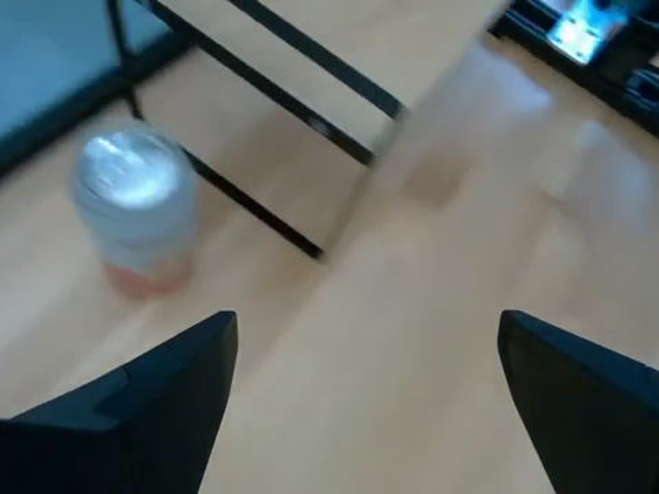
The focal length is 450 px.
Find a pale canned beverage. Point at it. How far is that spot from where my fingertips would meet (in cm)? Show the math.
Where the fingertips would meet: pixel (363, 329), depth ≈ 11.0 cm
Pale canned beverage: pixel (133, 180), depth ≈ 22.9 cm
Ahead = object depth - fingertip depth = 22.9 - 11.0 = 11.9 cm
Right of the fingertips ≈ -10.8 cm
Down from the fingertips ≈ -5.6 cm
Distance = √(ahead² + right² + down²) = √(11.9² + (-10.8)² + (-5.6)²) = 17.0 cm
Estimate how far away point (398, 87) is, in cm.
26.4
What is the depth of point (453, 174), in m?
0.439
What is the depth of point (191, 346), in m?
0.084
